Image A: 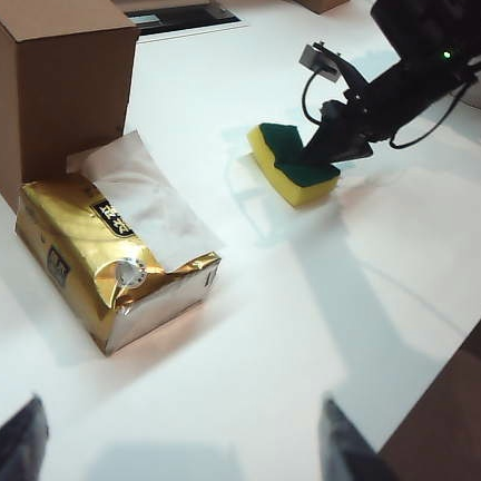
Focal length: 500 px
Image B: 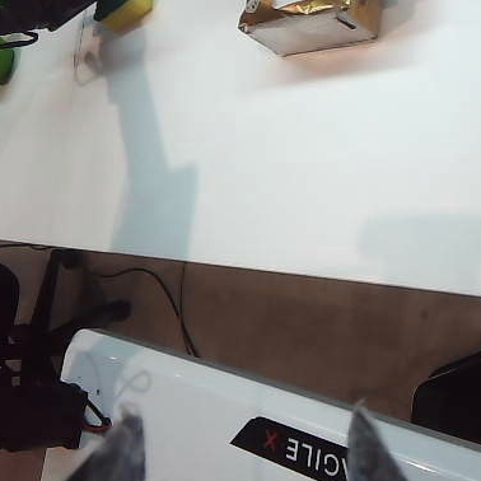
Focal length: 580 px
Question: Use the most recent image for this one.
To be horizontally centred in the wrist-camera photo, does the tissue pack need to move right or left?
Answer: left

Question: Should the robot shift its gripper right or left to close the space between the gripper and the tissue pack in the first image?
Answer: left

